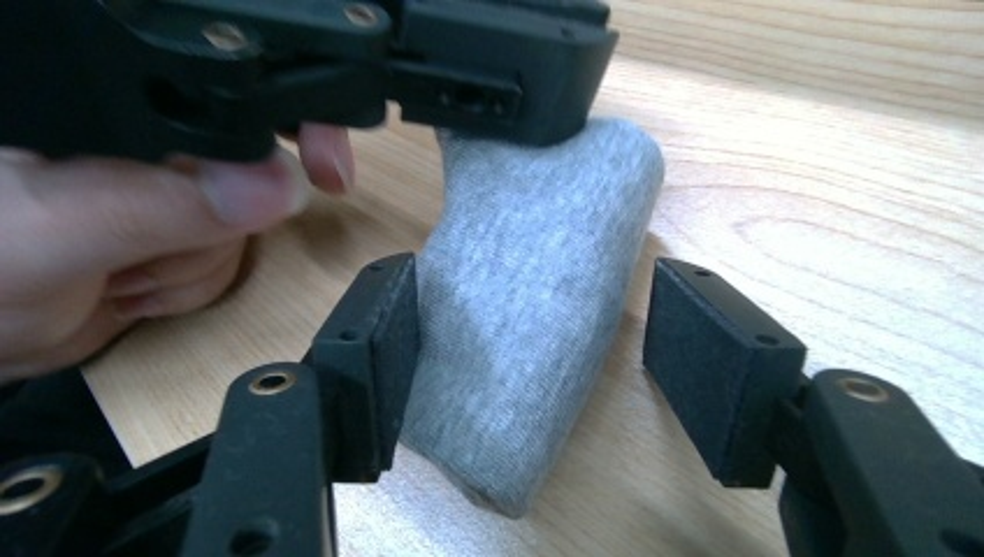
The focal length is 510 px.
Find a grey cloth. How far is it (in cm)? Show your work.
Position in the image: (530, 251)
Opposite edges: (491, 506), (552, 147)
Size in pixels = sqrt((552 - 491)^2 + (506 - 147)^2) = 364 px
Actual size ≈ 7.0 cm
Depth = focal length * actual size / size in pixels = 510 * 7.0 / 364 = 9.8 cm
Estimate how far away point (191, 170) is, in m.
0.10
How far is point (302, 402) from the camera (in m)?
0.06
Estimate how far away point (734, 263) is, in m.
0.11
